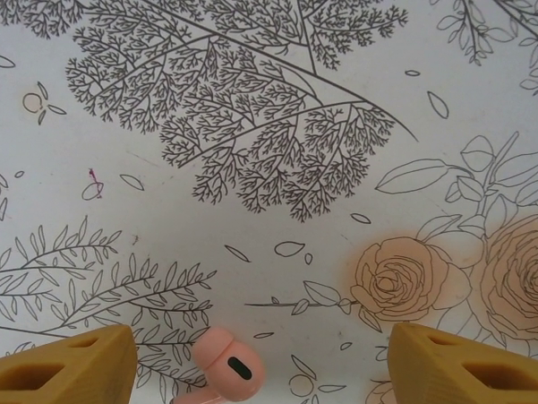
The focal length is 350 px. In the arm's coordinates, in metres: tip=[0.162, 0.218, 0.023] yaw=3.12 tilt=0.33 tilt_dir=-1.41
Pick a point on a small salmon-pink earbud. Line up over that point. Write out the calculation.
Small salmon-pink earbud: at (234, 371)
Spot straight below the gripper: (265, 321)
Gap right in the image ≈ -0.008 m
Gap up in the image ≈ -0.009 m
Image right, in the arm's axes = (cos(yaw), sin(yaw)) = (cos(3.12), sin(3.12)) = (-1.000, 0.022)
Image up, in the arm's axes = (-sin(yaw), cos(yaw)) = (-0.022, -1.000)
Move = gap right × image right + gap up × image up = -0.008 × (-1.000, 0.022) + (-0.009) × (-0.022, -1.000) = (0.008, 0.009) m
Target = tip + move = (0.162, 0.218) + (0.008, 0.009) = (0.170, 0.227) m
Length of the move = √(0.008² + 0.009²) = 0.012 m
Lined up before the move (within 0.02 m)? 0.012 < 0.02, so yes
